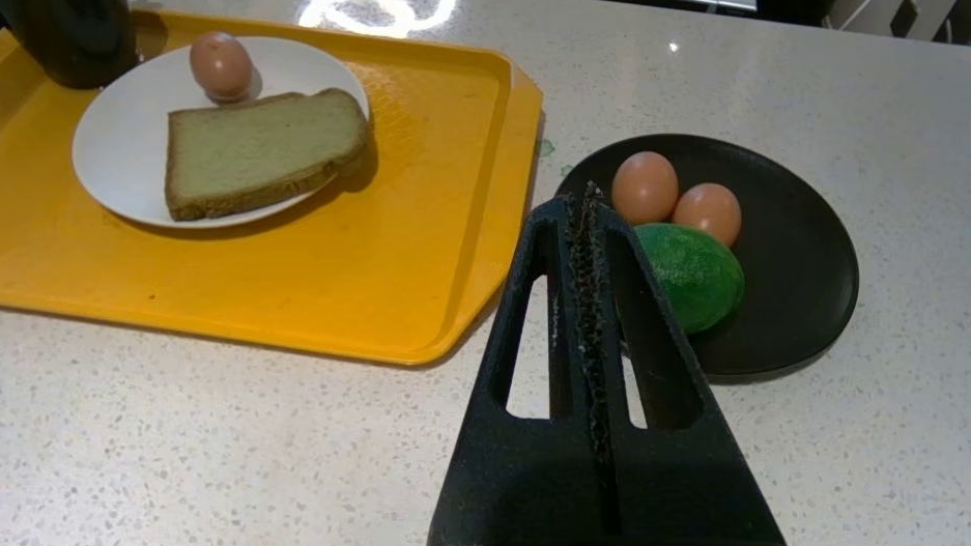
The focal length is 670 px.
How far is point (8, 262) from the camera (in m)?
0.412
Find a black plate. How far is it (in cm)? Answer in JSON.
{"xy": [795, 247], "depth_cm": 44.9}
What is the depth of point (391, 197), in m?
0.468
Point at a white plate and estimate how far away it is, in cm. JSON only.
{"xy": [118, 153], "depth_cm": 45.7}
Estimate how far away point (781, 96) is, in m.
0.561
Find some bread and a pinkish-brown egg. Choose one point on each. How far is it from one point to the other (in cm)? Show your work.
Bread: at (256, 151), depth ~ 45.2 cm
Pinkish-brown egg: at (708, 210), depth ~ 41.6 cm
Difference in the image plane ~ 30.1 cm
Depth difference = 45.2 - 41.6 = 3.6 cm
Total distance = sqrt(difference in the image plane**2 + depth difference**2) = sqrt(30.1**2 + 3.6**2) = 30.3 cm
